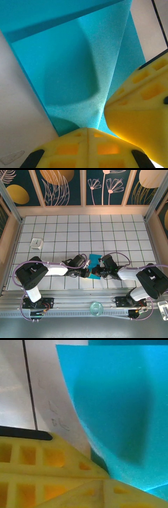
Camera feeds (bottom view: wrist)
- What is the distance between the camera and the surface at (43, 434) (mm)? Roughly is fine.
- 121 millimetres
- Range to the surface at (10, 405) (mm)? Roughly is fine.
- 201 millimetres
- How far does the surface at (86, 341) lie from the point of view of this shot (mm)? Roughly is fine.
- 104 millimetres
